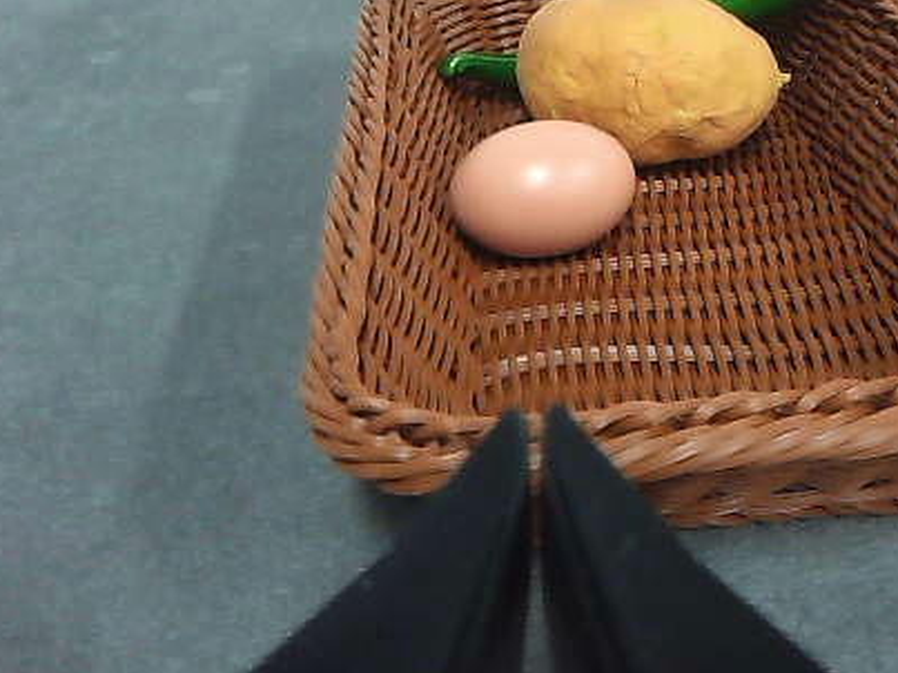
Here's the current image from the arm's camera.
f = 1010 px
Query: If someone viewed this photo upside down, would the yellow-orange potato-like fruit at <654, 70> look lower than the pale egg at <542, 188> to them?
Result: yes
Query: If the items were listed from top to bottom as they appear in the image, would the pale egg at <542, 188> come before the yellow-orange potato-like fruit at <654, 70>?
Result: no
